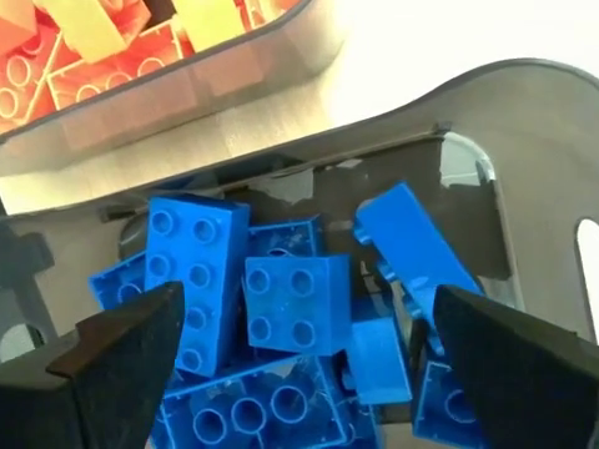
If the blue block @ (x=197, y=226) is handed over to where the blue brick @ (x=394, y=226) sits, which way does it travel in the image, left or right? Right
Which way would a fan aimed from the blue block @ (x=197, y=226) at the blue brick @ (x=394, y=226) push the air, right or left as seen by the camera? Right
